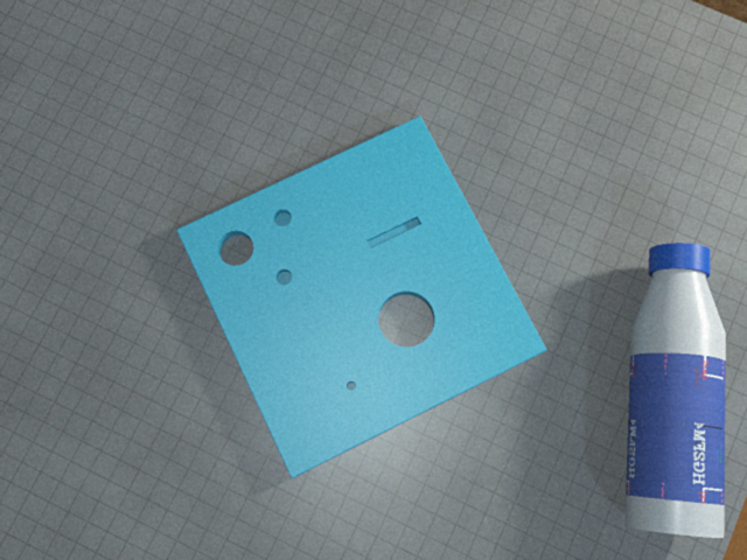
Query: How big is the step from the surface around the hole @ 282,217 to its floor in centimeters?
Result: 0.7 cm.
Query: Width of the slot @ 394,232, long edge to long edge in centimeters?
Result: 0.5 cm.
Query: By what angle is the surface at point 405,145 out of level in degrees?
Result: 0 deg.
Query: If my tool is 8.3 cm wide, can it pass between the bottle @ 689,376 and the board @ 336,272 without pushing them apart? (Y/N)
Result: N.
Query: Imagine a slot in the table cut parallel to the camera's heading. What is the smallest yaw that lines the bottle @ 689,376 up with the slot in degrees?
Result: 5 deg.
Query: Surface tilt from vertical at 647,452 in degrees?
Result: 37 deg.
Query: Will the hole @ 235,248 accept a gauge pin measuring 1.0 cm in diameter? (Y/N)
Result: Y.
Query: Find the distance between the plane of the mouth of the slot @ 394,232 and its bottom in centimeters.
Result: 0.4 cm.
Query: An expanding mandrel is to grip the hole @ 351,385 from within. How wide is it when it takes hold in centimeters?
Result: 0.5 cm.
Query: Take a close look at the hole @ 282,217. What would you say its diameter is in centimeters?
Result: 1.0 cm.
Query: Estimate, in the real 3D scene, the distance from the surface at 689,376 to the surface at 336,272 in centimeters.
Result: 18.3 cm.
